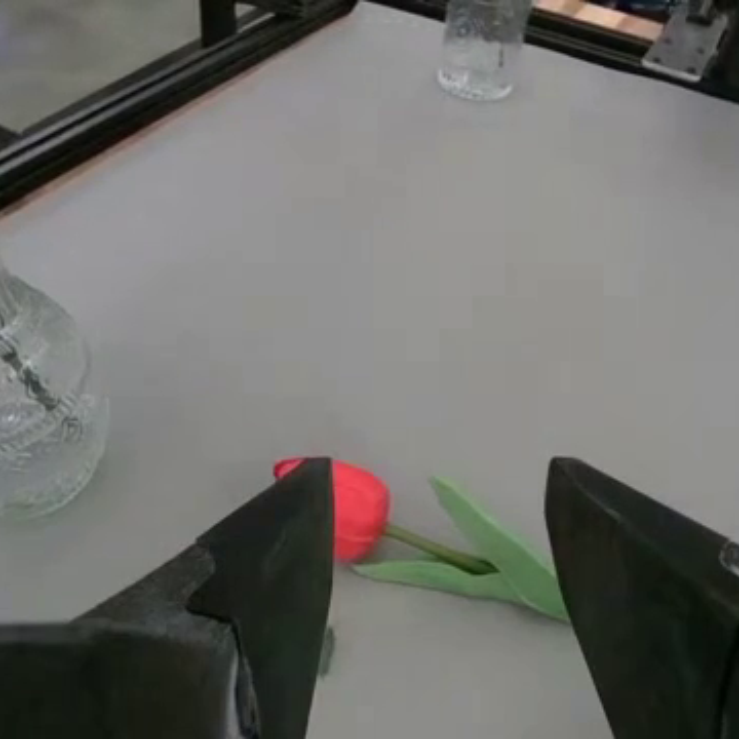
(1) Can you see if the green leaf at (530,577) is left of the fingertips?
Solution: no
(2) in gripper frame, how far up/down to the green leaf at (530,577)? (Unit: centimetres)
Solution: down by 9.9 centimetres
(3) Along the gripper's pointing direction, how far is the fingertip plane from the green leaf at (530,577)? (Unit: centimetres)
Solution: 11.0 centimetres
